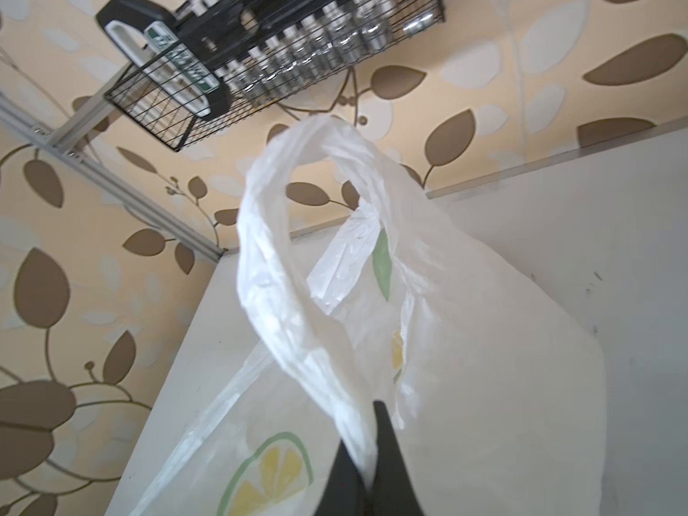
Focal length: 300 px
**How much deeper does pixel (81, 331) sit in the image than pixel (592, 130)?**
27.6 cm

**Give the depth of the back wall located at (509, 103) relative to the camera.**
43.0 cm

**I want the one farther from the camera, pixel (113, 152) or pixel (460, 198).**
pixel (113, 152)

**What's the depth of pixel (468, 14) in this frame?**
35.7 cm

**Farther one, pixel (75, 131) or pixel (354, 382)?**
pixel (75, 131)

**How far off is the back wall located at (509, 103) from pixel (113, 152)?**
80.8 cm

